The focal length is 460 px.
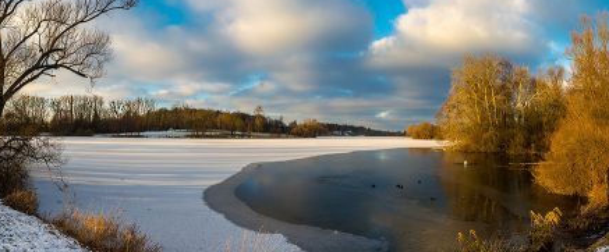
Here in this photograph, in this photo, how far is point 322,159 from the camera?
4120cm

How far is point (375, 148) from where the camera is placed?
63.5 metres

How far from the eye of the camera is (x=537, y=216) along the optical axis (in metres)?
13.1

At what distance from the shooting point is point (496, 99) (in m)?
47.9

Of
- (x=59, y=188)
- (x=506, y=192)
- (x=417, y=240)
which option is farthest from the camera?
(x=506, y=192)

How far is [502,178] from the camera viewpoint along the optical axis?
26.2 m

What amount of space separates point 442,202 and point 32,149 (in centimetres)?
1484

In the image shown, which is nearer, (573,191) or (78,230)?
(78,230)

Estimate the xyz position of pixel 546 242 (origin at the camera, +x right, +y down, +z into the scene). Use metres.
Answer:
(5.62, 2.71, 10.71)

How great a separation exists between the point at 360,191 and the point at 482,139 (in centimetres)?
3028

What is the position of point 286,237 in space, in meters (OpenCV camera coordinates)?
(-0.48, 3.03, 12.71)

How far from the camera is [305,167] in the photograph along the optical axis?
33317 mm

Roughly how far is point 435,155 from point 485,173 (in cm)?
1863

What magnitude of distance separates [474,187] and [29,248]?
64.5 ft

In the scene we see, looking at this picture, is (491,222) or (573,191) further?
(573,191)

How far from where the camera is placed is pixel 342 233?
13413 mm

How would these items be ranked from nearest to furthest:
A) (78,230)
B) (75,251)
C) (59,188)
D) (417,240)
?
1. (75,251)
2. (78,230)
3. (417,240)
4. (59,188)

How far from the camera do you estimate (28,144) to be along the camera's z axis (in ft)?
50.3

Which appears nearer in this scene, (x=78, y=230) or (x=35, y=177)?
(x=78, y=230)

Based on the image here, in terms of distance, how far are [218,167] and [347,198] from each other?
13.5 metres

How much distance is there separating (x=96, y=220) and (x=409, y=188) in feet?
50.0

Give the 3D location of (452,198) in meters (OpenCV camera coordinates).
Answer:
(6.20, 3.03, 19.37)

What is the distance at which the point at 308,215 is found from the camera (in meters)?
15.9
